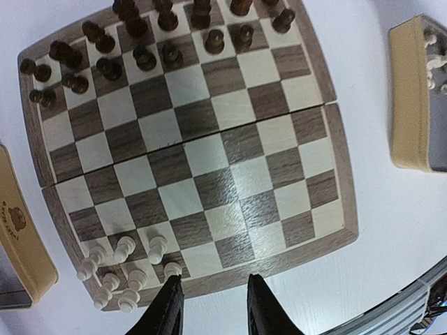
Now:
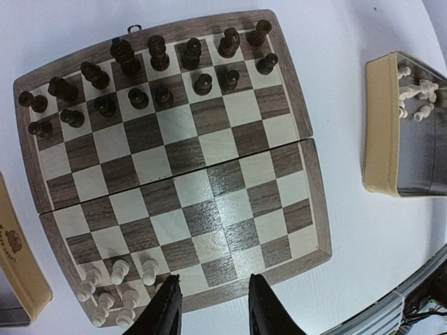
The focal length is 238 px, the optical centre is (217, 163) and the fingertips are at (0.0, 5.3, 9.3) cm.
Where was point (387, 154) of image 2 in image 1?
[417, 125]
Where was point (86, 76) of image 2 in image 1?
[89, 37]
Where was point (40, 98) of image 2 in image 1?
[43, 67]
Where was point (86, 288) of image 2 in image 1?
[87, 266]
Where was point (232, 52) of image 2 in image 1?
[245, 9]
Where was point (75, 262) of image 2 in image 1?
[79, 239]
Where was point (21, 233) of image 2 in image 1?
[25, 210]
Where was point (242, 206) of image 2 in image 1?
[260, 175]
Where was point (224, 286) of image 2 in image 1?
[240, 267]
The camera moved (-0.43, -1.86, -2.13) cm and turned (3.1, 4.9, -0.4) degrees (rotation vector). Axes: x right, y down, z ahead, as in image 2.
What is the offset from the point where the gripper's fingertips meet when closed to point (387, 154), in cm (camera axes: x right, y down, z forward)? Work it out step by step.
In image 1: (417, 125)
Lens distortion: too large to triangulate
Estimated depth: about 22.6 cm
Right of the camera: about 19.6 cm
Down from the camera: about -1.0 cm
From the fingertips = (right, down, depth) - fingertips = (19.6, -1.0, 22.6) - (0.0, 5.3, 9.3) = (19.6, -6.3, 13.3) cm
Between the fingers? no
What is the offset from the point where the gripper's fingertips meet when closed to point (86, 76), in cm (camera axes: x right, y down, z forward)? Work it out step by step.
In image 1: (89, 37)
Lens distortion: too large to triangulate
Estimated depth: about 16.1 cm
Right of the camera: about -10.4 cm
Down from the camera: about -6.9 cm
From the fingertips = (right, down, depth) - fingertips = (-10.4, -6.9, 16.1) - (0.0, 5.3, 9.3) = (-10.4, -12.2, 6.8) cm
Between the fingers? no
